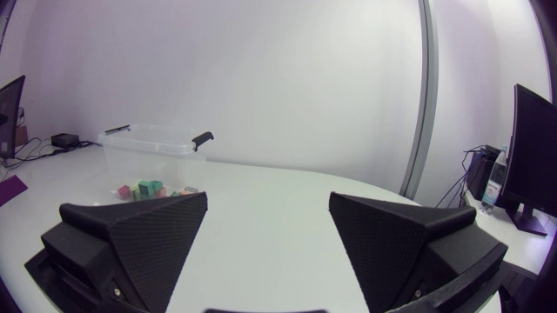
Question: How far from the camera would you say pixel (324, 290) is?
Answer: 24.9cm.

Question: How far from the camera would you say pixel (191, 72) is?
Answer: 72.7cm.

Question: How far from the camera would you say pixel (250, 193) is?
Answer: 57.5cm.

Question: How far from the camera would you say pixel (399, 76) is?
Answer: 72.4cm.

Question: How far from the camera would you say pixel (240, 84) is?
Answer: 74.7cm.

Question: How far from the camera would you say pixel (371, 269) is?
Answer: 6.6cm.

